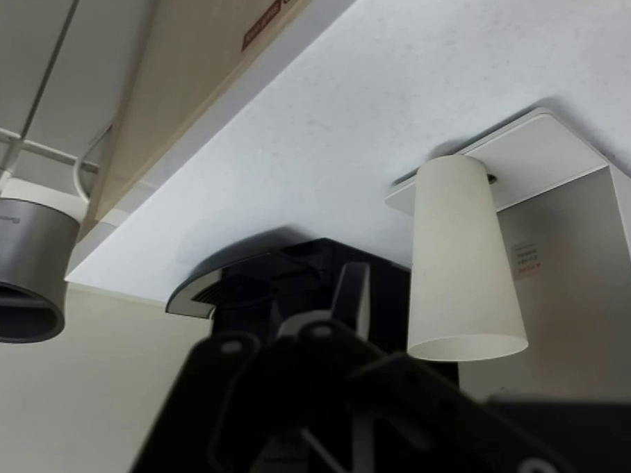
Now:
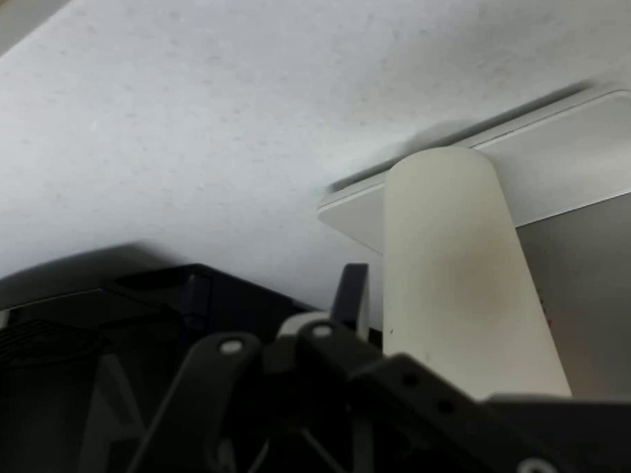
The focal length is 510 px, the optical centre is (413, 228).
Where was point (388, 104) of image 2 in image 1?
[412, 133]
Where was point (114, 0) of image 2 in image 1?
[263, 104]
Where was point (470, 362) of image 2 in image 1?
[445, 277]
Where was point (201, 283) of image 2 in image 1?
[327, 250]
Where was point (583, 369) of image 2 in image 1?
[555, 294]
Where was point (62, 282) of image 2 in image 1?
[248, 253]
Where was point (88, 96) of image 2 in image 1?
[255, 147]
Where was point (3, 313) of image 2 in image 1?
[218, 271]
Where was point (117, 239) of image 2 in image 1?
[276, 223]
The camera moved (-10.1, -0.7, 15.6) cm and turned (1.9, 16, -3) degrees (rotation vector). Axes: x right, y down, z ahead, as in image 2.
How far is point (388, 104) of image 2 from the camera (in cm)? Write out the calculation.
Same point in image 1: (412, 133)
Lens distortion: small
Without the rotation = (412, 133) rotated by (-1.9, -16, 3) degrees = (271, 143)
Parallax in x = 271 − 388 = -117 px
Pixels from centre = 271 − 413 = -142 px
Depth = (focal length × move right − pixels from centre × move ahead) ÷ parallax = (510 × (-10.1) − (-142) × 15.6) ÷ (-117) = (-5151 − (-2215.2)) ÷ (-117) = -2935.8 ÷ (-117) = 25.1 cm
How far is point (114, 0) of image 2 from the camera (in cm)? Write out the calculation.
Same point in image 1: (263, 104)
Lens distortion: small
Without the rotation = (263, 104) rotated by (-1.9, -16, 3) degrees = (99, 94)
Parallax in y = 94 − 0 = 94 px
Pixels from centre = 94 − 228 = -134 px
Depth = (focal length × move down − pixels from centre × move ahead) ÷ parallax = (510 × (-0.7) − (-134) × 15.6) ÷ 94 = (-357 − (-2090.4)) ÷ 94 = 1733.4 ÷ 94 = 18.4 cm
